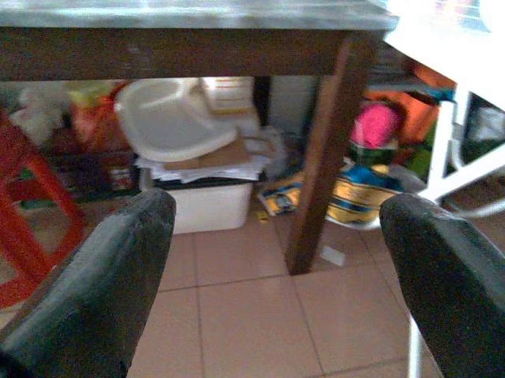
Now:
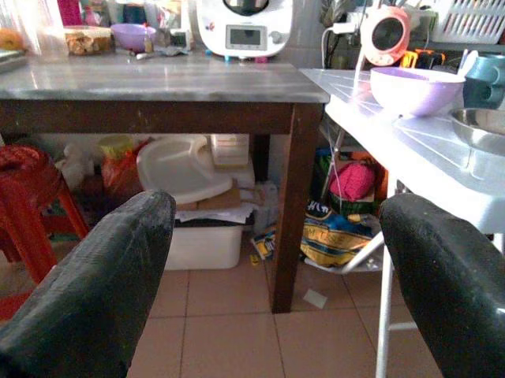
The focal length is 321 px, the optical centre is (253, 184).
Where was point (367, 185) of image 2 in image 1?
[390, 130]
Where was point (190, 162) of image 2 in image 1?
[182, 108]
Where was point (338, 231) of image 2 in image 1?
[363, 185]
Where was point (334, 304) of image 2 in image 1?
[353, 260]
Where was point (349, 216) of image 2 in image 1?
[373, 168]
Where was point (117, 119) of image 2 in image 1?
[100, 58]
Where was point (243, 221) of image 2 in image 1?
[255, 178]
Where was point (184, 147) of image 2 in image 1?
[171, 89]
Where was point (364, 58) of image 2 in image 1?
out of view
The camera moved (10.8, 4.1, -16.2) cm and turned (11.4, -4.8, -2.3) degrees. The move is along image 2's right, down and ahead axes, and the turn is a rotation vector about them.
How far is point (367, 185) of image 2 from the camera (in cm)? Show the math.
In image 1: (390, 130)
Lens distortion: small
With the camera's turn undone = (390, 130) rotated by (-11.4, 4.8, 2.3) degrees = (422, 200)
Shift in x = 422 - 367 = 55 px
Pixels from centre = 422 - 253 = 169 px
Depth = (focal length * move right - pixels from centre * move ahead) / shift = (321 * 10.8 - 169 * (-16.2)) / 55 = (3466.8 - (-2737.8)) / 55 = 6204.6 / 55 = 112.8 cm
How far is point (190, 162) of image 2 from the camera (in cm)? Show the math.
In image 1: (182, 108)
Lens distortion: small
With the camera's turn undone = (182, 108) rotated by (-11.4, 4.8, 2.3) degrees = (213, 172)
Shift in x = 213 - 190 = 23 px
Pixels from centre = 213 - 253 = -40 px
Depth = (focal length * move right - pixels from centre * move ahead) / shift = (321 * 10.8 - (-40) * (-16.2)) / 23 = (3466.8 - 648) / 23 = 2818.8 / 23 = 122.6 cm
